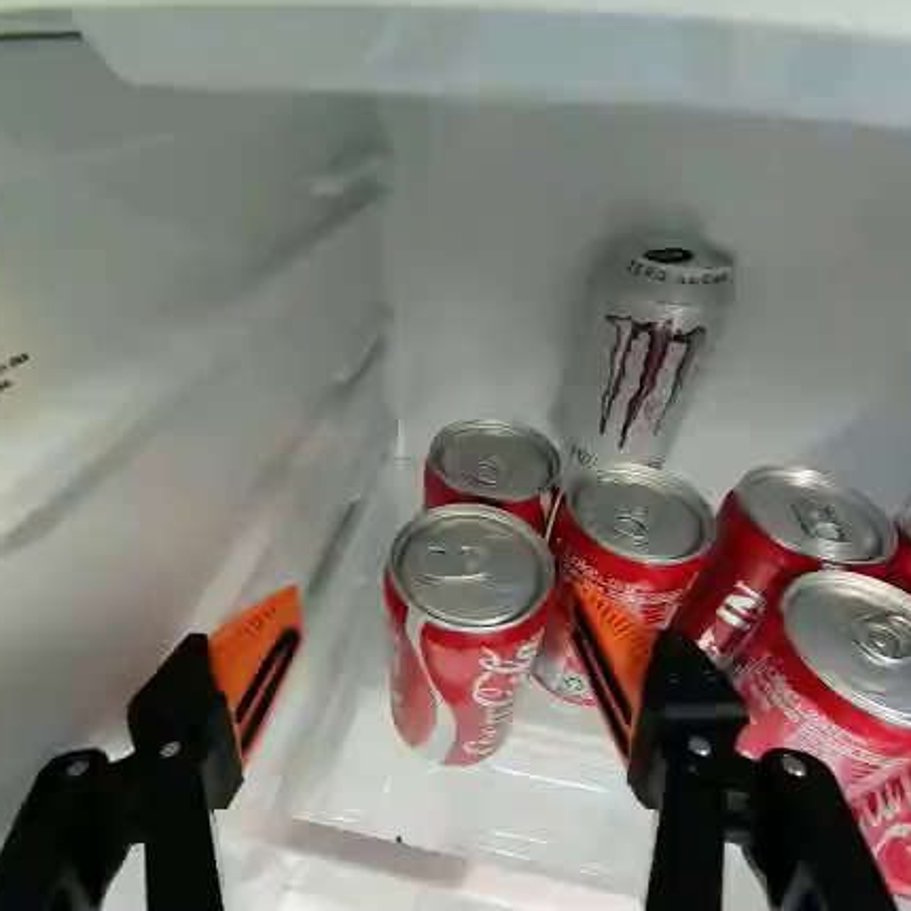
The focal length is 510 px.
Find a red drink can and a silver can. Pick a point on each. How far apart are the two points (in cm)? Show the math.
Red drink can: pixel (469, 570), depth ≈ 16.2 cm
Silver can: pixel (662, 295), depth ≈ 24.1 cm
Offset in the image plane ≈ 15.6 cm
Depth offset = 24.1 - 16.2 = 7.9 cm
Distance = √(offset in the image plane² + depth offset²) = √(15.6² + 7.9²) = 17.5 cm
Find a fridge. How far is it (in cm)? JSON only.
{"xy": [130, 276], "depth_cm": 11.9}
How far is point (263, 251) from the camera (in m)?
0.17
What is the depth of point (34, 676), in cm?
11.0
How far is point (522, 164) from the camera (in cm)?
26.9
